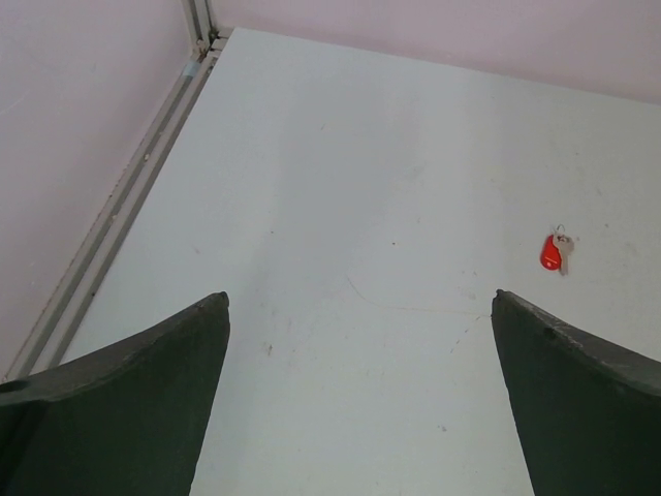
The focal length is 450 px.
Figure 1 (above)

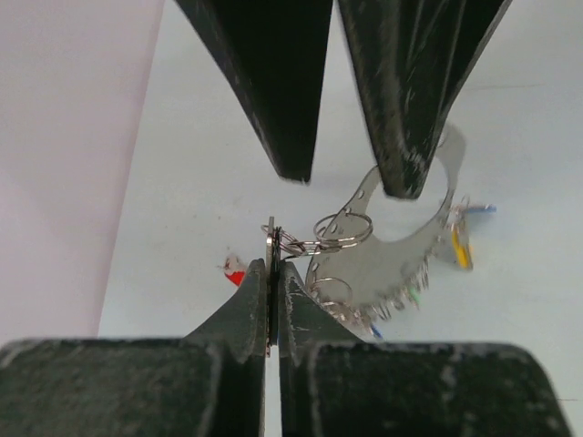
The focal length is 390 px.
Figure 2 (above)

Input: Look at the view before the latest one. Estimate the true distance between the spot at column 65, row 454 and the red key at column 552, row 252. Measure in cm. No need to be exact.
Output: Roughly 49 centimeters.
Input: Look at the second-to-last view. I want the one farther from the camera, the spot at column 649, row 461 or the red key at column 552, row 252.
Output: The red key at column 552, row 252.
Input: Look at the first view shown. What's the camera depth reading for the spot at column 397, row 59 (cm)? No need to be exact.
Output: Roughly 64 centimeters.
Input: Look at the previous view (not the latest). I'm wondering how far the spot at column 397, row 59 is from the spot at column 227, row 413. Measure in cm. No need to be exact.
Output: Roughly 52 centimeters.
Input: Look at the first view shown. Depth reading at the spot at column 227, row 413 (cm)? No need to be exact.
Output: Roughly 38 centimeters.
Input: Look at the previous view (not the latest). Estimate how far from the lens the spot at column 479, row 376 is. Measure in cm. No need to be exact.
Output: Roughly 40 centimeters.
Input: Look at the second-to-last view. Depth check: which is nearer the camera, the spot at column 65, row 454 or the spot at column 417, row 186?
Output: The spot at column 65, row 454.
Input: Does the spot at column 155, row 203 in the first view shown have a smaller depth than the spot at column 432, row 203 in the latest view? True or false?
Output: False.
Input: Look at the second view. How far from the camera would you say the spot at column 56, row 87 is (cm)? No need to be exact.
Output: Roughly 58 centimeters.
